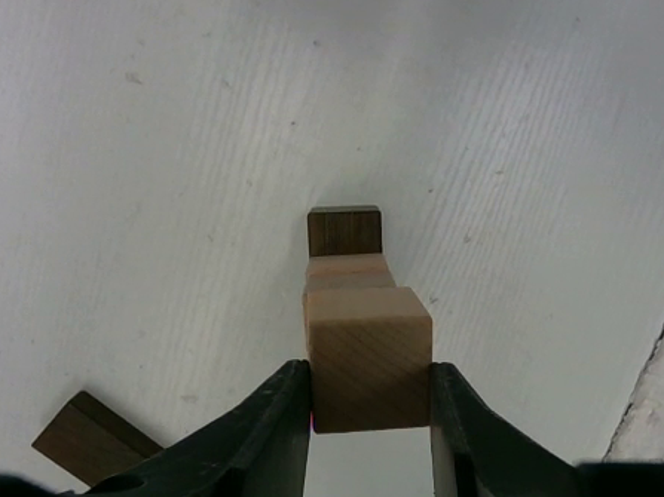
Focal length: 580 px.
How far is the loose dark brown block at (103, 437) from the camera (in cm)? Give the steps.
Real size ≈ 3.4 cm
Opposite edges: (75, 475), (120, 416)
Size in the image = sqrt((120 - 75)^2 + (475 - 416)^2) = 74 px
Distance from the camera = focal length * real size / size in the image = 580 * 3.4 / 74 = 26.6 cm
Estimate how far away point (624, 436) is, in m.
0.30
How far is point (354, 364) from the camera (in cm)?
14.1
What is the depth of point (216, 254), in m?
0.26
